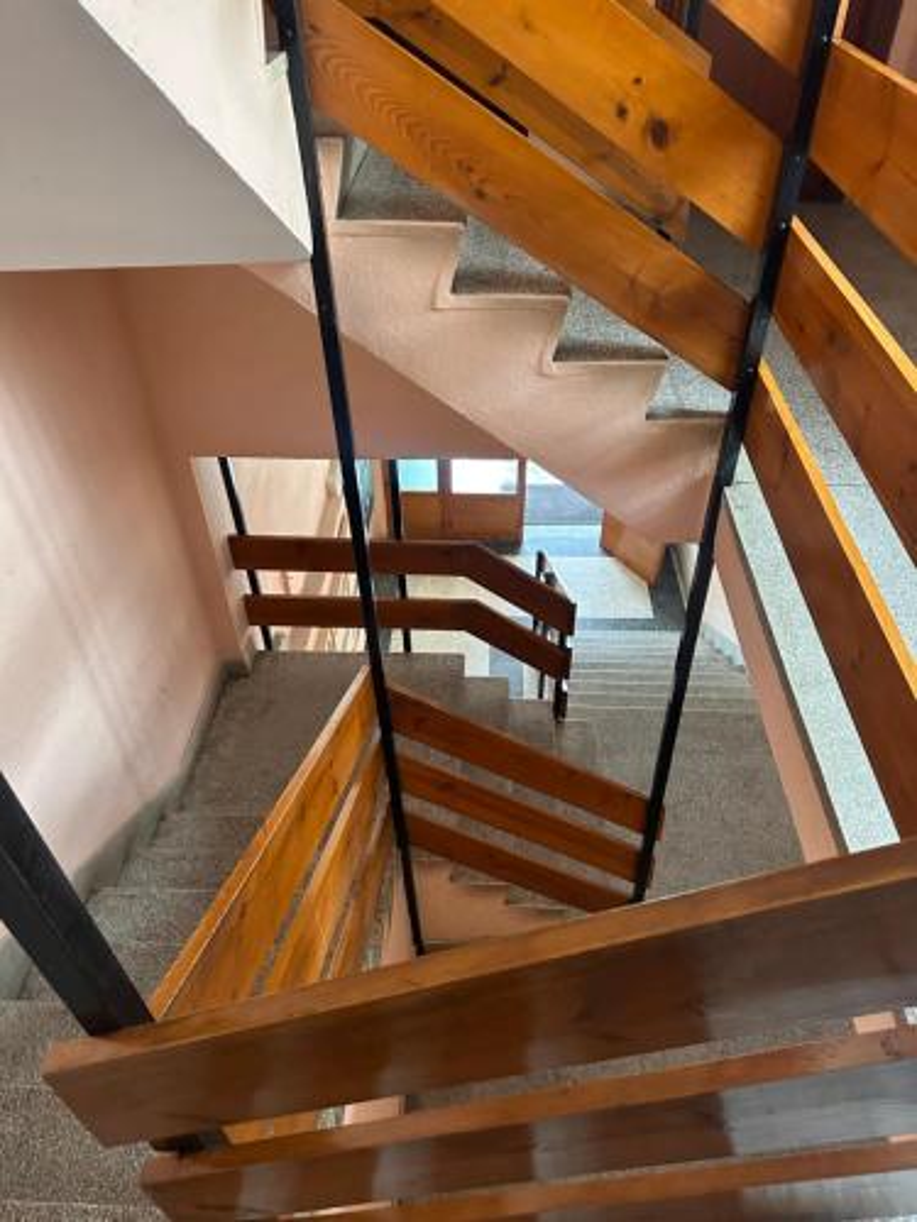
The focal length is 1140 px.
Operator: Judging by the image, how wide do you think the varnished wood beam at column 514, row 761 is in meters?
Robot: 0.16 m.
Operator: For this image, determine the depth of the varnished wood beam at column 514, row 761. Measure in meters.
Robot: 4.95 m.
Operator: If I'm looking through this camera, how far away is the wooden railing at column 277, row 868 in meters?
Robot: 3.29 m.
